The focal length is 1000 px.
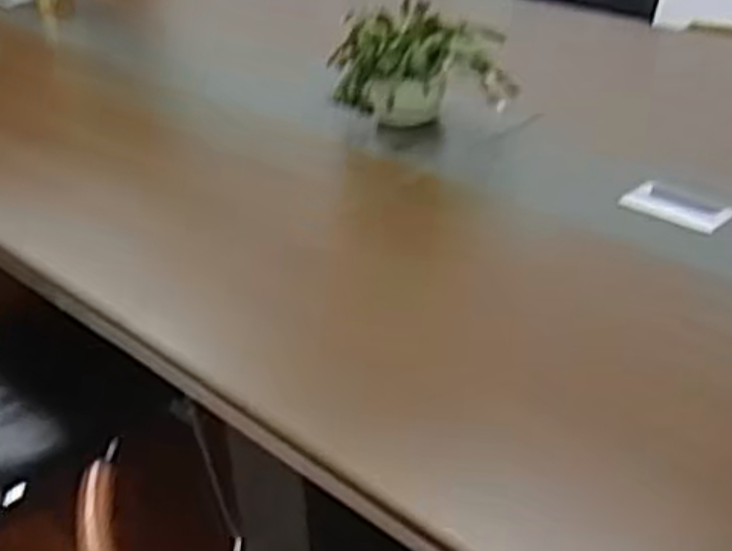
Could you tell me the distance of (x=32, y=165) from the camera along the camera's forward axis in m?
2.40

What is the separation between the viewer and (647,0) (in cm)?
222.5

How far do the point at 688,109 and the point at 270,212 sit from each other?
105.4 centimetres

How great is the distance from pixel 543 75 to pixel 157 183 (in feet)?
3.32

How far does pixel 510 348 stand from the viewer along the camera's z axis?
1.53 meters

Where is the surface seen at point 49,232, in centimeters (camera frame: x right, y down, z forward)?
(-74.4, -10.0, 235.4)

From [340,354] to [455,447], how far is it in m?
0.24

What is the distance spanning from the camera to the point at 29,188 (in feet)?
7.80

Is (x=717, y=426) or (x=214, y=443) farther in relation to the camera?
(x=214, y=443)

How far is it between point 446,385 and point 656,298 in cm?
34.8

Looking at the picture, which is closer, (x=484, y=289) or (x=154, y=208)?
(x=484, y=289)

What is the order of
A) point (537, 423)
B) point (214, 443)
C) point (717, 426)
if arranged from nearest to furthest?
point (717, 426), point (537, 423), point (214, 443)

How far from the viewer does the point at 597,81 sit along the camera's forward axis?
2.34m

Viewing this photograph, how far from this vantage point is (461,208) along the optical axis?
60.53 inches

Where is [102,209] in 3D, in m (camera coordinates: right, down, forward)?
(-0.652, -0.162, 2.485)

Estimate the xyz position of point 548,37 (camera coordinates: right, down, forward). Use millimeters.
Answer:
(431, -562, 2399)

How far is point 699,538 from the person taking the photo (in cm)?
135.9

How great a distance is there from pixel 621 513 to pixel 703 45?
3.927ft

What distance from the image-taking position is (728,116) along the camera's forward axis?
7.215ft

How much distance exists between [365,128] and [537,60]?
857mm

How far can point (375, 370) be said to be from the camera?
1605mm

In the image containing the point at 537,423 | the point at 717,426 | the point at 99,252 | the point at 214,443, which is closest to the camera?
the point at 717,426

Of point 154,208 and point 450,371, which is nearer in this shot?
point 450,371
